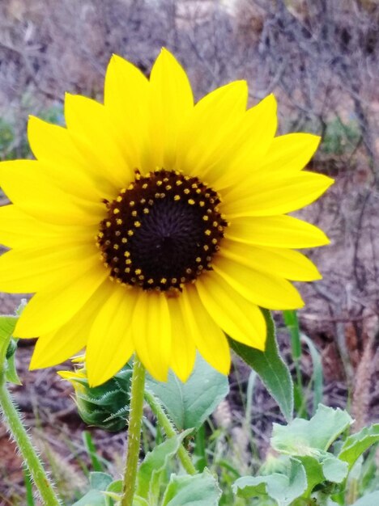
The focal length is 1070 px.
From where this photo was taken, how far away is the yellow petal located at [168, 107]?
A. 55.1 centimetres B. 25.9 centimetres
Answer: B. 25.9 centimetres
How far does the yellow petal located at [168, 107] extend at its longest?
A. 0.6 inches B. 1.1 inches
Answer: B. 1.1 inches
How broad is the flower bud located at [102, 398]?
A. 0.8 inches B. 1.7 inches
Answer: A. 0.8 inches
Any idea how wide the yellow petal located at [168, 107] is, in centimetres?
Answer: 1.0 centimetres.
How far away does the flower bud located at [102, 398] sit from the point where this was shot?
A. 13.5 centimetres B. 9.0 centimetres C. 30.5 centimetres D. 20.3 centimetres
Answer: C. 30.5 centimetres
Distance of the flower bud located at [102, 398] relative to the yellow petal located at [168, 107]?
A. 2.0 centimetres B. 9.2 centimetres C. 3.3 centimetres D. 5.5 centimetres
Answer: B. 9.2 centimetres
